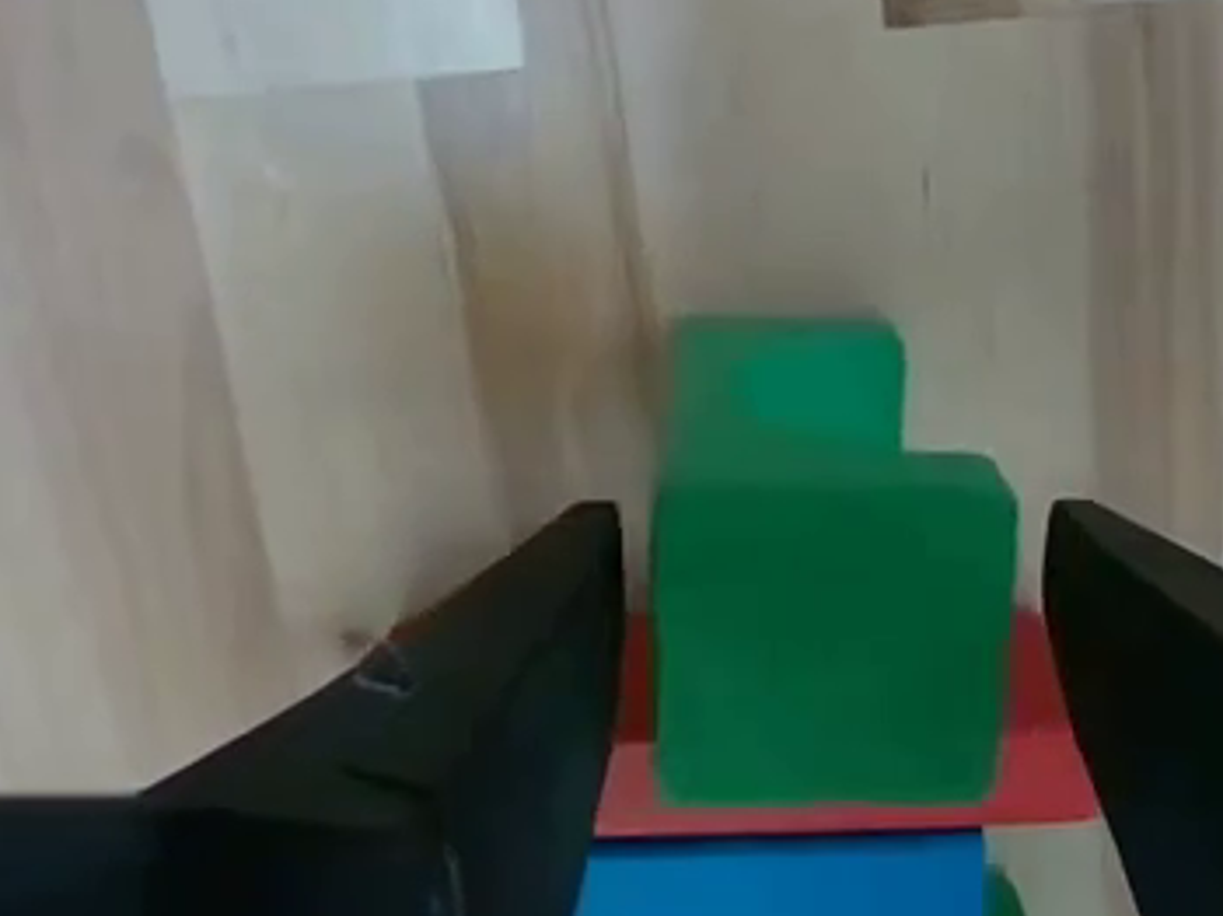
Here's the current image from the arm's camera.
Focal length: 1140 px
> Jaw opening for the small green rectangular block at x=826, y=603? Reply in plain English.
The width of the small green rectangular block at x=826, y=603 is 0.029 m.
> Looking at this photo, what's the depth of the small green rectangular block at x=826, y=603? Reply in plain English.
The z-distance from the camera to the small green rectangular block at x=826, y=603 is 0.092 m.
